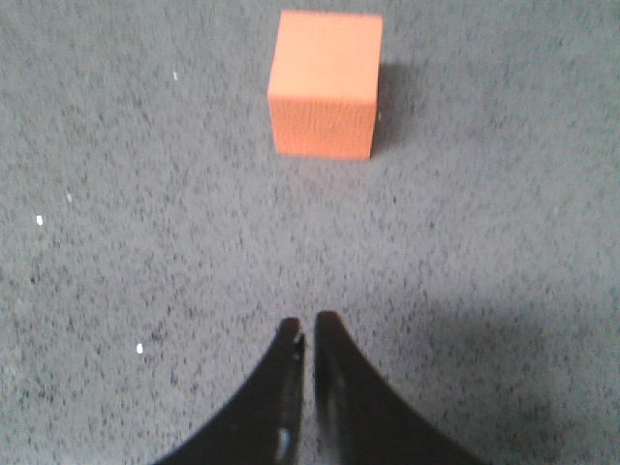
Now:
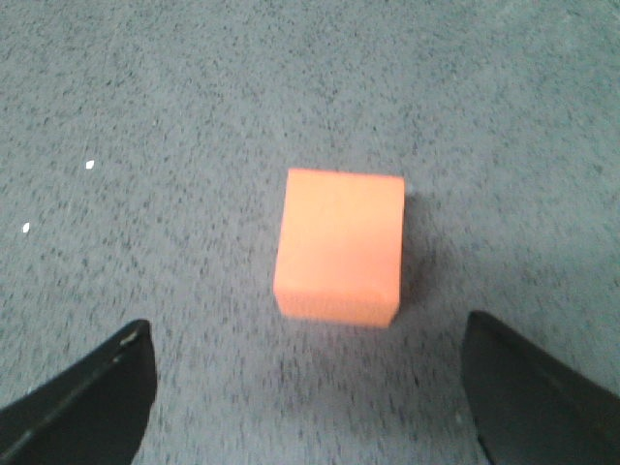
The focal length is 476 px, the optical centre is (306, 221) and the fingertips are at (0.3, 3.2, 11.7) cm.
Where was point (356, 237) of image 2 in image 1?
[339, 56]
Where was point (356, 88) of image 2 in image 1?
out of view
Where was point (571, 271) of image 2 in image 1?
[533, 117]
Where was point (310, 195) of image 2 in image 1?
[300, 28]
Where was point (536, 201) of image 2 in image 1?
[504, 67]
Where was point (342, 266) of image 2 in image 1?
[327, 77]
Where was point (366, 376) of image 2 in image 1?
[350, 196]
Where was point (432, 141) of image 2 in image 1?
[412, 22]
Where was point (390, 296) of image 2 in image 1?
[369, 98]
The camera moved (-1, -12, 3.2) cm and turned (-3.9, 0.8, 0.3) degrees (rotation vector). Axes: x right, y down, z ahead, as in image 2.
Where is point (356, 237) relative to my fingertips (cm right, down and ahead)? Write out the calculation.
In image 1: (339, 56)
Lens distortion: small
Corrected for the turn = (339, 56) rotated by (3.9, -0.8, -0.3) degrees = (332, 19)
Disparity in y = 19 - 237 = -218 px
Pixels from centre = 19 - 221 = -202 px
Depth = (focal length · move down - pixels from centre · move ahead) / disparity = (476 · (-12) - (-202) · 3.2) / (-218) = (-5712 - (-646.4)) / (-218) = -5065.6 / (-218) = 23.2 cm
Right of the camera = (x - centre x) · depth / focal length = (356 - 306) · 23.2 / 476 = 2.4 cm
Down from the camera = (y - centre y) · depth / focal length = (237 - 221) · 23.2 / 476 = 0.8 cm
From the fingertips = (right, down, depth) - fingertips = (2.4, 0.8, 23.2) - (0.3, 3.2, 11.7) = (2.1, -2.4, 11.5) cm
Is that point where the fingertips would close? no
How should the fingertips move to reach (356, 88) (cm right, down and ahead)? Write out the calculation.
In image 1: out of view, so can't triangulate
Depth by eye ≈ 33.6 cm
Right of the camera = (x - centre x) · depth / focal length = (356 - 306) · 33.6 / 476 = 3.5 cm
Down from the camera = (y - centre y) · depth / focal length = (88 - 221) · 33.6 / 476 = -9.4 cm
From the fingertips = (right, down, depth) - fingertips = (3.5, -9.4, 33.6) - (0.3, 3.2, 11.7) = (3.2, -12.6, 21.9) cm
Is that point where the fingertips would close? no
